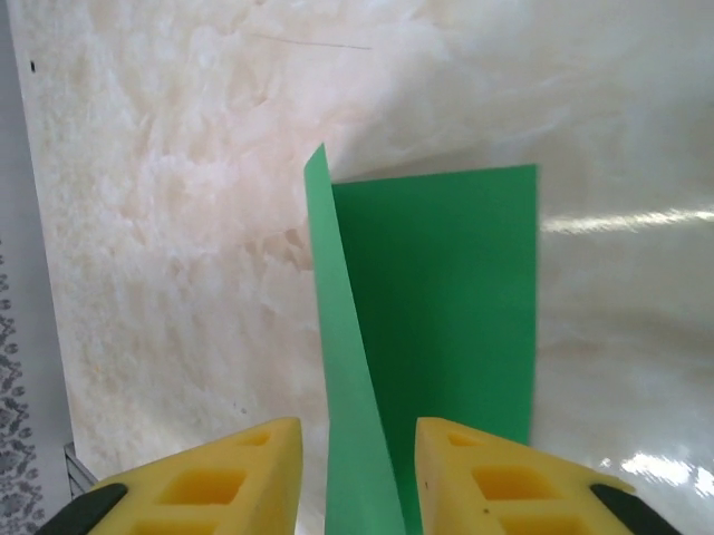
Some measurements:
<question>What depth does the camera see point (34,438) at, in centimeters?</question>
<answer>That's 57.1 cm.</answer>
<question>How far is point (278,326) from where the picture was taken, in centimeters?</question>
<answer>Roughly 22.7 cm.</answer>
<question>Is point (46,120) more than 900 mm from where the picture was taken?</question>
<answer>No.</answer>
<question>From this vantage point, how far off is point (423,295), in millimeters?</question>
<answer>163 mm or so.</answer>
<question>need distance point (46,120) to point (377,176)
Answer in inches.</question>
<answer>It's about 18.0 in.</answer>
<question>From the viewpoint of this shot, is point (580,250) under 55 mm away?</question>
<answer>No.</answer>
